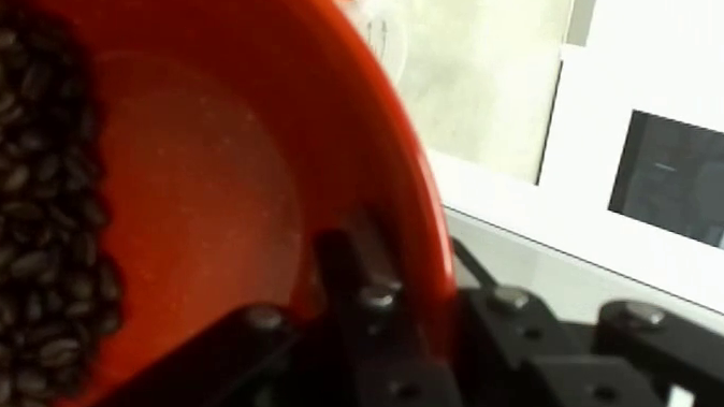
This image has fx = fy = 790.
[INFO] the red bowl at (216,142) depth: 199 millimetres.
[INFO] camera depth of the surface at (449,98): 2957 millimetres.
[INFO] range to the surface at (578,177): 3896 millimetres.
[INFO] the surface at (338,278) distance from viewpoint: 149 millimetres.
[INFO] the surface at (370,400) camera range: 99 millimetres.
